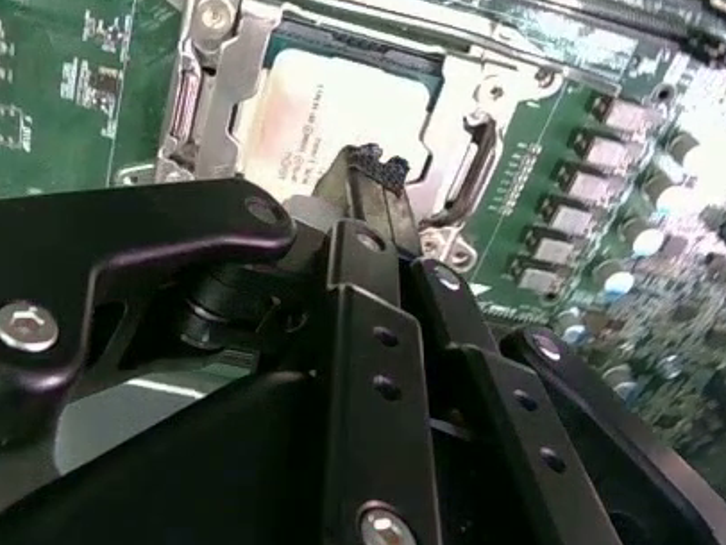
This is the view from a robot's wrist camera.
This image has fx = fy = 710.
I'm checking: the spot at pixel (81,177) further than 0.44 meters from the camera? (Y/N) N.
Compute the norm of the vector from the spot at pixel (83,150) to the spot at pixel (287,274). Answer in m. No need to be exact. The distance is about 0.10 meters.
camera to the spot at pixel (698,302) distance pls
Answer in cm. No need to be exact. The depth is 22 centimeters.
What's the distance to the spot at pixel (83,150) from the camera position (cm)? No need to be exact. It's 18 centimeters away.
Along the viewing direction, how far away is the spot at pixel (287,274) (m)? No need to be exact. Maybe 0.11 meters.
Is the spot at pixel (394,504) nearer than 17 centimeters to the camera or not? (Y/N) Y.
